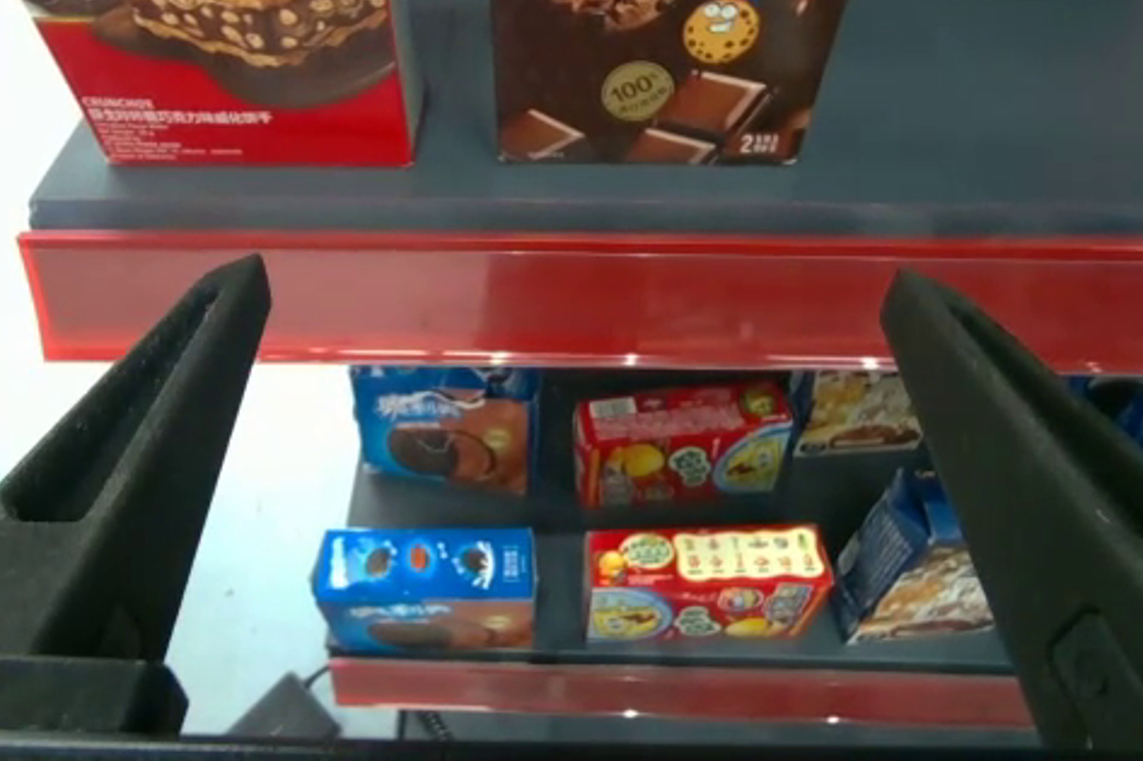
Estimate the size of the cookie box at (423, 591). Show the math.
Actual size: about 13.2 cm
Endpoints: (315, 591), (532, 591)
Apparent size = 532 - 315 = 217 px
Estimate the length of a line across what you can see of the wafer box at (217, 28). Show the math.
Actual size: about 10.1 cm
Endpoints: (39, 28), (407, 28)
Apparent size = 407 - 39 = 368 px
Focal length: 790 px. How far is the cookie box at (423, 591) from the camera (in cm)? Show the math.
Distance = focal length * actual size / apparent size = 790 * 13.2 / 217 = 48.1 cm
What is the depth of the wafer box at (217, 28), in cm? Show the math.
Distance = focal length * actual size / apparent size = 790 * 10.1 / 368 = 21.7 cm
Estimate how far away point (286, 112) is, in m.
0.225
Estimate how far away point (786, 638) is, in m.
0.521
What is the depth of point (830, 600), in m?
0.540
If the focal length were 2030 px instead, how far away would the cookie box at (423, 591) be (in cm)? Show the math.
Distance = focal length * actual size / apparent size = 2030 * 13.2 / 217 = 123.5 cm
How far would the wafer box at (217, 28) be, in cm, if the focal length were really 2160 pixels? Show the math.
Distance = focal length * actual size / apparent size = 2160 * 10.1 / 368 = 59.3 cm
